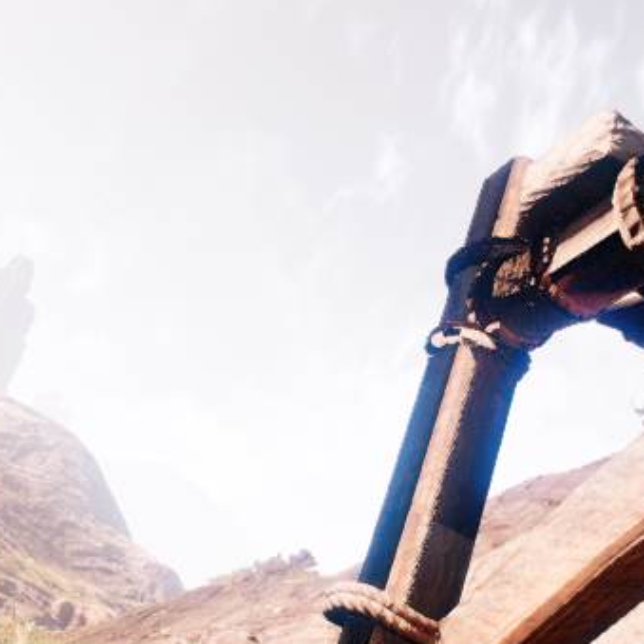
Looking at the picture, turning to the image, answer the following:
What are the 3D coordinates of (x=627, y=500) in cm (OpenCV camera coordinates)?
(65, 39, 131)

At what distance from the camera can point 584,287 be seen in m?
1.71

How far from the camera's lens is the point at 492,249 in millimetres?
2051

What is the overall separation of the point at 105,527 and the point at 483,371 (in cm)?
7353

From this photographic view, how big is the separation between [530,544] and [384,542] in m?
0.43

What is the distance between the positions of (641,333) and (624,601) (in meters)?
1.26

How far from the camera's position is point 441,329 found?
6.58 ft

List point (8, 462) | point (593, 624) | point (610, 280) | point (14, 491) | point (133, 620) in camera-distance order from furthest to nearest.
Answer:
point (8, 462) > point (14, 491) > point (133, 620) > point (610, 280) > point (593, 624)

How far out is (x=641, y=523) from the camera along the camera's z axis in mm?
1248

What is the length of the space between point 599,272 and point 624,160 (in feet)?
0.89

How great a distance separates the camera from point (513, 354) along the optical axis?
1.92 m

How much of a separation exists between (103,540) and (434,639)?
6777 cm

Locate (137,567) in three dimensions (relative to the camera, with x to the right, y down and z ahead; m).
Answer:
(-19.63, 26.14, 59.93)

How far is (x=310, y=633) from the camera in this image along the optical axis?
525 cm

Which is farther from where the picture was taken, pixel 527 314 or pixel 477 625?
pixel 527 314

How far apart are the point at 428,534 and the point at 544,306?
2.38 ft

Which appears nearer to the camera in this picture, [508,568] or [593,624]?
[593,624]

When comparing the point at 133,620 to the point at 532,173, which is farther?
the point at 133,620

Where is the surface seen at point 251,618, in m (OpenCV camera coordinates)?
(-0.78, 3.28, 6.23)

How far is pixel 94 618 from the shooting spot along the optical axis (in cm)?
3709

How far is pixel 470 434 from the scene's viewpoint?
1.82 meters

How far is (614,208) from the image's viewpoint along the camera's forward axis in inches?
62.0

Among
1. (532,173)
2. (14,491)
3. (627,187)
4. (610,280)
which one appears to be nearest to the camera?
(627,187)
